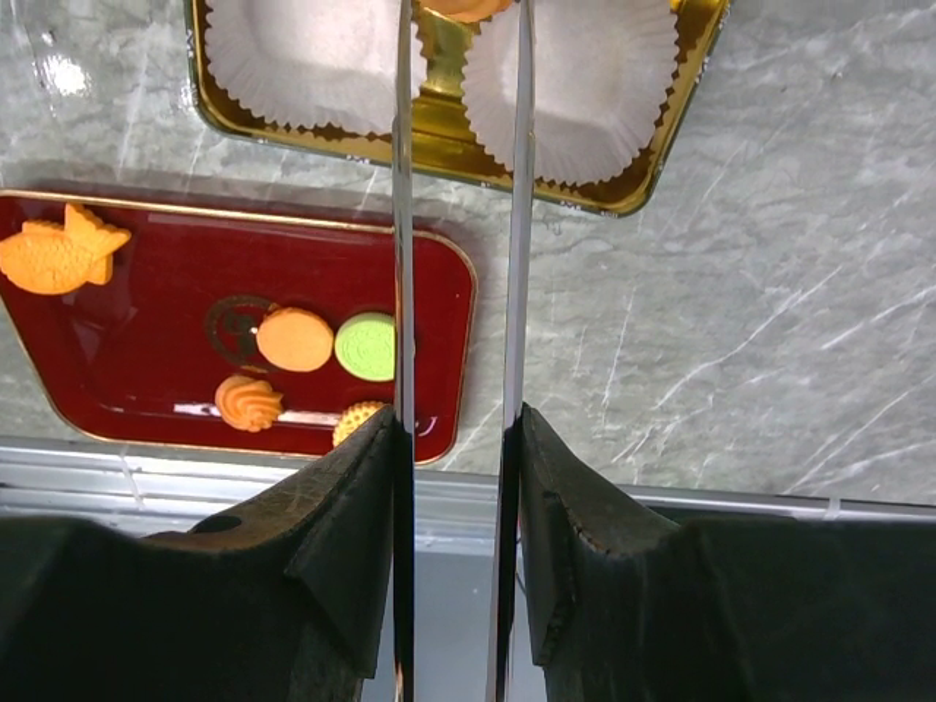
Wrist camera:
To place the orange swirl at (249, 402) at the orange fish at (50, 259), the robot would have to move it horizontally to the left in the image.
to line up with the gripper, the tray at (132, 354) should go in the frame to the right.
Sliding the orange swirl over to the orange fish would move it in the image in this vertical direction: up.
